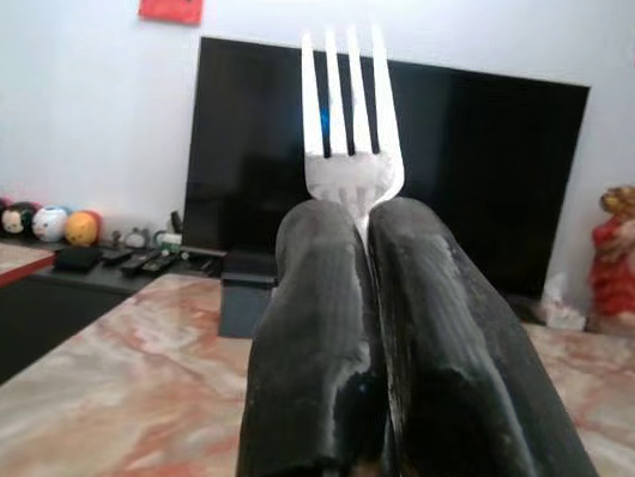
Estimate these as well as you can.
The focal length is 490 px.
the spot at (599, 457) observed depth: 46 centimeters.
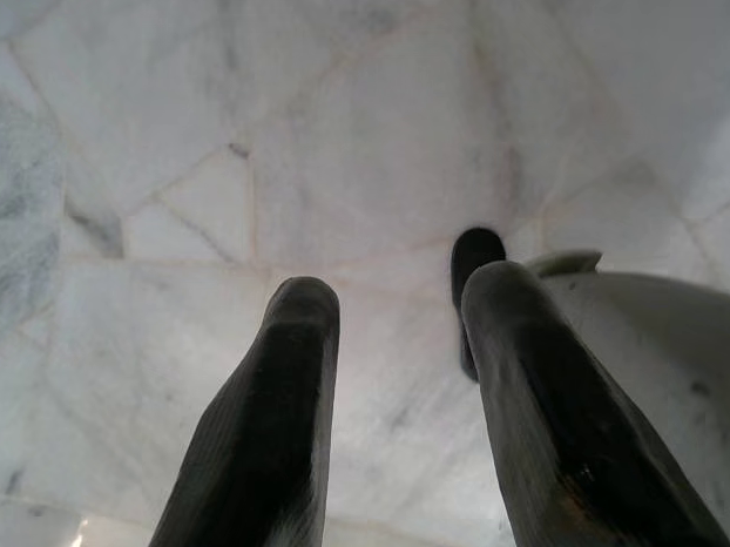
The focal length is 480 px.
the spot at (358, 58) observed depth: 60 centimeters.
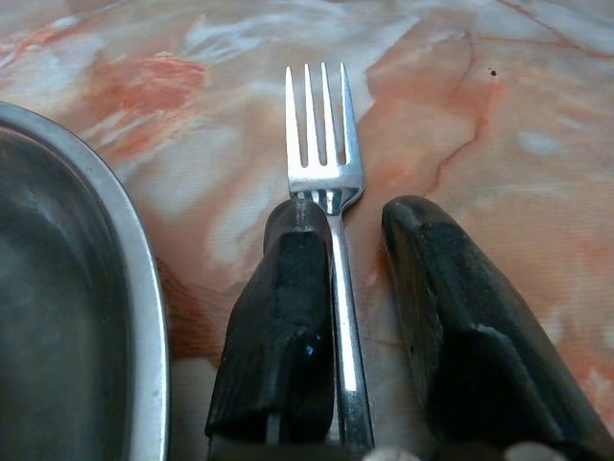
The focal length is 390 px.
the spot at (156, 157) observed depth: 13 centimeters.
